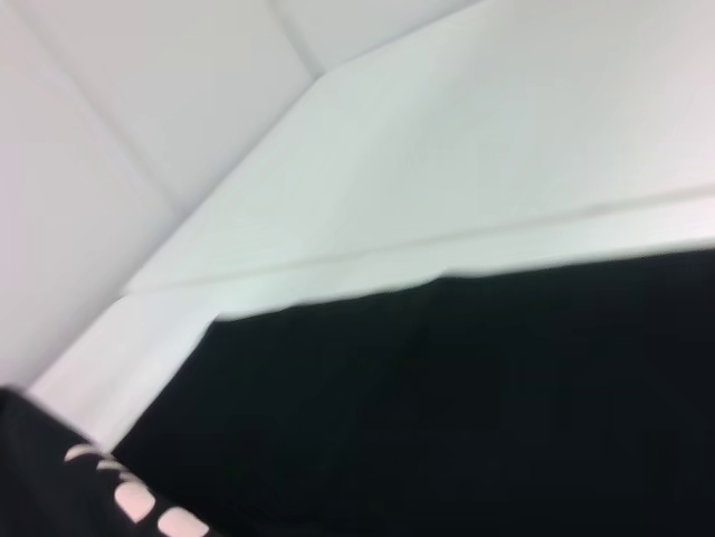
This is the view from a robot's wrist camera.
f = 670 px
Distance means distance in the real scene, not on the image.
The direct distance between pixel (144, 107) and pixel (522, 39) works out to 21.8 in.
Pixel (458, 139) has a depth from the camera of 27.5 in.
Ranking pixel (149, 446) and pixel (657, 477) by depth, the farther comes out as pixel (149, 446).
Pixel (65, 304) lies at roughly 37.0 in from the camera.
